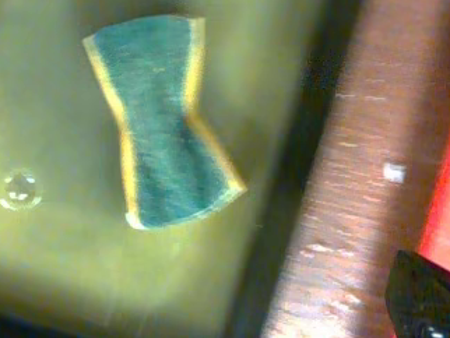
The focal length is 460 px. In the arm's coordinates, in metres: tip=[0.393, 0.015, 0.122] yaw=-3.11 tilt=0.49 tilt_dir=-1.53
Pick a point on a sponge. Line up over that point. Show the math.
Sponge: pixel (183, 182)
Going straight down, the gripper lands at: (166, 205)
Error right in the image ~ 0.007 m
Error up in the image ~ 0.011 m
Image right, in the arm's axes = (cos(yaw), sin(yaw)) = (cos(-3.11), sin(-3.11)) = (-1.000, -0.032)
Image up, in the arm's axes = (-sin(yaw), cos(yaw)) = (0.032, -1.000)
Move = error right * image right + error up * image up = 0.007 * (-1.000, -0.032) + 0.011 * (0.032, -1.000) = (-0.007, -0.011) m
New position = tip + move = (0.393, 0.015) + (-0.007, -0.011) = (0.386, 0.004) m
Distance to move = sqrt((-0.007)**2 + (-0.011)**2) = 0.013 m
Lined up before the move (within 0.02 m)? 0.013 < 0.02, so yes
